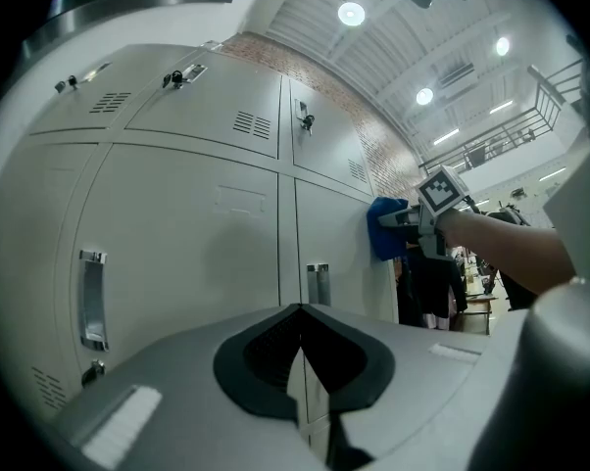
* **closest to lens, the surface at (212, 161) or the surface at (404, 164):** surface at (212, 161)
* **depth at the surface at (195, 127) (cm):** 18
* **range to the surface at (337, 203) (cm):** 29
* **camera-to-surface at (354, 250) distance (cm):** 28
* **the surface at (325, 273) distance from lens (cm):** 23
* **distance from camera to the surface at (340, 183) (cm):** 31
